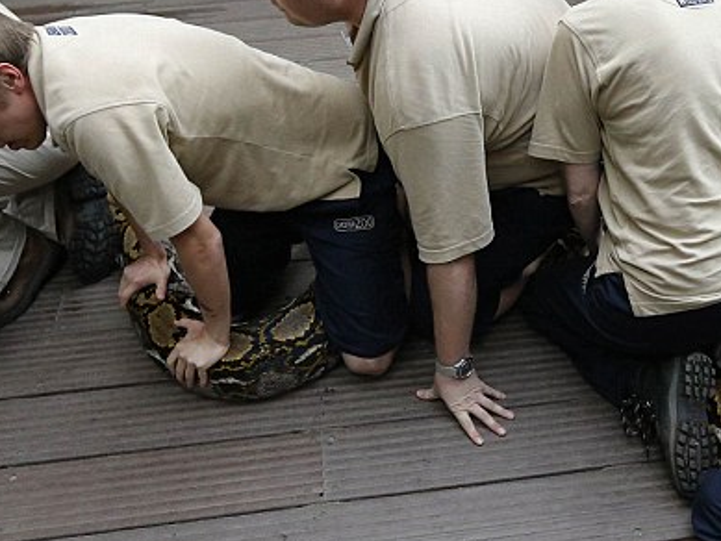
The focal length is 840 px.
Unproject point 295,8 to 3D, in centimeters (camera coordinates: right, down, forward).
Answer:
(-14, -60, 195)

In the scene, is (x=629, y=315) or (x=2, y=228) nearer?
(x=629, y=315)

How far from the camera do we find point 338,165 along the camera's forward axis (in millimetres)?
2351

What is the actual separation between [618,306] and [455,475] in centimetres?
60

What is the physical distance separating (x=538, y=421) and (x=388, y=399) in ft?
1.40

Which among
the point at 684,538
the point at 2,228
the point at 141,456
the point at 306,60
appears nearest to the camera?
the point at 684,538

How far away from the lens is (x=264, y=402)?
2421mm

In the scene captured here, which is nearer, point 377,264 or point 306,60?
point 377,264

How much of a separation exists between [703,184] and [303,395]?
123 centimetres

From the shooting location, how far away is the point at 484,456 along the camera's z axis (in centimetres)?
219

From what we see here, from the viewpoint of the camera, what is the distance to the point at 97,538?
2.13 meters

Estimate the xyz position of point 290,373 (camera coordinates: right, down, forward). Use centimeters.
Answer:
(-19, 29, 240)

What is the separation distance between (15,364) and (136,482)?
65 centimetres

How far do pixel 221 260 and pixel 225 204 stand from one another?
0.87ft

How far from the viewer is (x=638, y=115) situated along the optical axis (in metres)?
1.87

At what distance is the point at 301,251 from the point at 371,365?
714 millimetres

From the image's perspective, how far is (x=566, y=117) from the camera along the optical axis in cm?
199

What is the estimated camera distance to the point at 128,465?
2.29 meters

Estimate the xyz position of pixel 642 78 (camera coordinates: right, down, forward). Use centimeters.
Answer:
(63, -43, 182)

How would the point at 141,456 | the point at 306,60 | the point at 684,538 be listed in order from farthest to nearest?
the point at 306,60 → the point at 141,456 → the point at 684,538

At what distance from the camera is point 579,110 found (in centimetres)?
196

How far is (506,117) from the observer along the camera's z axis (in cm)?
210

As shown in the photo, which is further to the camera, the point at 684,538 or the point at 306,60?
the point at 306,60
